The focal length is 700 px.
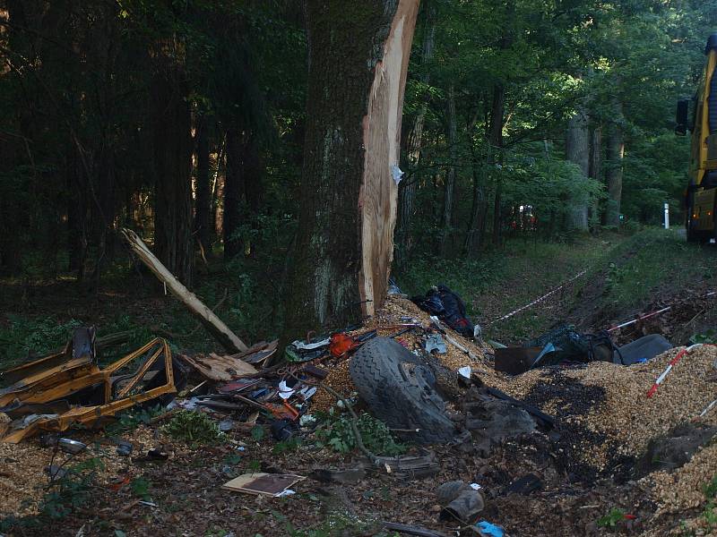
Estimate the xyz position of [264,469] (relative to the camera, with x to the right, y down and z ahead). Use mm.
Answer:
(-711, 1527, 5285)

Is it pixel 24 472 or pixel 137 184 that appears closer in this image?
pixel 24 472

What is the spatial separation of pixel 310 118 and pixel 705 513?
18.0 ft

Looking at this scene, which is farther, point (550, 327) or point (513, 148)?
point (513, 148)

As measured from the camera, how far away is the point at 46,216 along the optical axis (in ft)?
49.5

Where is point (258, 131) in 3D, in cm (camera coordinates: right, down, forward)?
(-205, -283, 1431)

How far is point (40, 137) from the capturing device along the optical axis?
14.2m

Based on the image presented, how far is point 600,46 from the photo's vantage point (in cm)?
2022

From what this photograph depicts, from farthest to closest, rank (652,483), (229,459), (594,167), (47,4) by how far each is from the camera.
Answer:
(594,167) → (47,4) → (229,459) → (652,483)

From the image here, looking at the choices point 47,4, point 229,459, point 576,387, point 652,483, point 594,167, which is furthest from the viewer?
point 594,167

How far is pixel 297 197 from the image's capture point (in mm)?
16391

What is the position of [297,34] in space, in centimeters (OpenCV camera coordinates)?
(-117, -447, 1327)

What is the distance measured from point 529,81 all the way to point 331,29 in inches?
519

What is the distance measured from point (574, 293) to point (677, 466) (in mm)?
12494

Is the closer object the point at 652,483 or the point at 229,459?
the point at 652,483

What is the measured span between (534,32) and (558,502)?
17.8m

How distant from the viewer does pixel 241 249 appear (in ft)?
51.1

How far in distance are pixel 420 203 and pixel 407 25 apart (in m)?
14.2

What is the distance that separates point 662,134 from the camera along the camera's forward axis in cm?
3162

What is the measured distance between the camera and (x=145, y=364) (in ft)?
21.0

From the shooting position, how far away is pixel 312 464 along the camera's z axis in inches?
214

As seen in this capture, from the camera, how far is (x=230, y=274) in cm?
1425

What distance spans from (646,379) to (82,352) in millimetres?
4881
